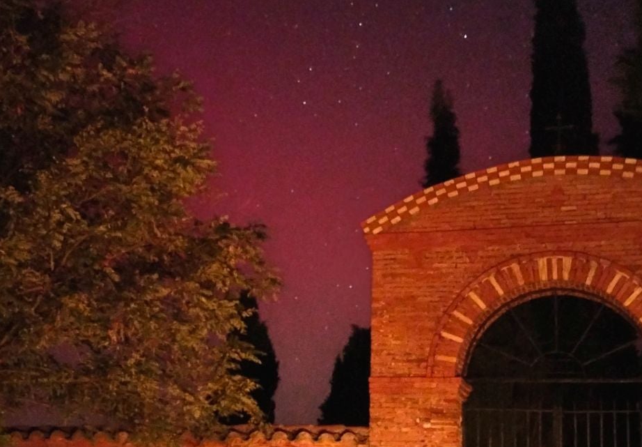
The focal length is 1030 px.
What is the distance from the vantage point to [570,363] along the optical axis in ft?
42.3

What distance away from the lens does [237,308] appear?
9.63 m

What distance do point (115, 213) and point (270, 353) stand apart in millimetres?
17298

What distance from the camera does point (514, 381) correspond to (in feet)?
35.2

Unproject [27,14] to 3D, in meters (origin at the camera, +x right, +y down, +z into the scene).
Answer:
(-2.52, -1.78, 8.93)

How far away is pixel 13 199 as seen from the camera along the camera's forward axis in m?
7.82

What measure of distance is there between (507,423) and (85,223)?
35.2ft

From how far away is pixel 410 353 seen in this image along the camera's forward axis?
10982mm

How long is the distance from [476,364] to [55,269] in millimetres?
11786

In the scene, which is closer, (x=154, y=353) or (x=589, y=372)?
(x=154, y=353)

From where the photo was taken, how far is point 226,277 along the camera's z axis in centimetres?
949

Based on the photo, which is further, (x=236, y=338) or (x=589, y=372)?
(x=589, y=372)

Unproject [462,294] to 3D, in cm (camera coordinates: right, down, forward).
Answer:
(149, 75, 1090)

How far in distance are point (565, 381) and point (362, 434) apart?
2.21 meters

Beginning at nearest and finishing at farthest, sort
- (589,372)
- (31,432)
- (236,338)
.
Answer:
1. (236,338)
2. (31,432)
3. (589,372)

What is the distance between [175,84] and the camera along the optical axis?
9.42 metres

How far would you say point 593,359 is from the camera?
34.5 ft

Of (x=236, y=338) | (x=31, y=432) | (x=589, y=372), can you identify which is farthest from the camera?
(x=589, y=372)

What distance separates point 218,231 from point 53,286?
1.86 meters

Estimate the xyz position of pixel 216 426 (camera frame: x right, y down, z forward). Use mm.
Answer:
(-1073, 2086, 10475)

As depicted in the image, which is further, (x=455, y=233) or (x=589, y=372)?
(x=589, y=372)

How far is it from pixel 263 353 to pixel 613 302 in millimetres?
15123

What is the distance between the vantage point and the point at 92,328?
828 centimetres
